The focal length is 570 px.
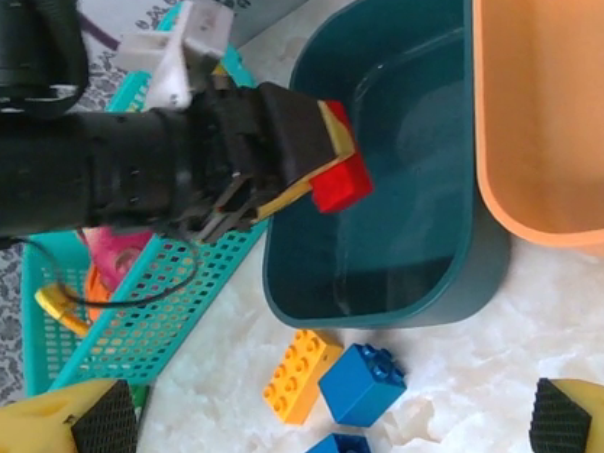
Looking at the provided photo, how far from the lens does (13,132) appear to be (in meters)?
0.24

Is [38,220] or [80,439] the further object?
[38,220]

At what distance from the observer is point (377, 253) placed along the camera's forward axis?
41.0cm

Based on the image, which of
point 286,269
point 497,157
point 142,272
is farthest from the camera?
point 142,272

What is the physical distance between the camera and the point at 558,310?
304 mm

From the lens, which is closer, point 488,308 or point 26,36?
point 26,36

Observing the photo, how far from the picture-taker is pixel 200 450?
491 mm

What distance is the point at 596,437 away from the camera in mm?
73

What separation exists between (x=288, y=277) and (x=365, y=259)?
0.06 m

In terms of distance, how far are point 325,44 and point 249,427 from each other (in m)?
0.31

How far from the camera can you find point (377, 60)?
45.9 centimetres

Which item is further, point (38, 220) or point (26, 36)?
point (38, 220)

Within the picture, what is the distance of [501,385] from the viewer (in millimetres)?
315

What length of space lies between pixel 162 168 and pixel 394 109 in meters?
0.23

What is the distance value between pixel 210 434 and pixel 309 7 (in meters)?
0.43

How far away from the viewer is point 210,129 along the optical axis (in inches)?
10.97

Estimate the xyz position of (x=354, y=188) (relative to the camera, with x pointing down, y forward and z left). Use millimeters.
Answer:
(-23, 339, -31)

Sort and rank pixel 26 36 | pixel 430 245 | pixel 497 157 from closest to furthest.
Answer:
pixel 26 36 < pixel 497 157 < pixel 430 245

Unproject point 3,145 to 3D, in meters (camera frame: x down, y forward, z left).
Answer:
(-0.033, 0.234, 0.120)

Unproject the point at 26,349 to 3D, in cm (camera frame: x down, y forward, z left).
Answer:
(11.7, 56.3, 26.3)

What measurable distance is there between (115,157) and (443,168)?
225 millimetres

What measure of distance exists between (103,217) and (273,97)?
104 mm

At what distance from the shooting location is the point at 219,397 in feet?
1.63
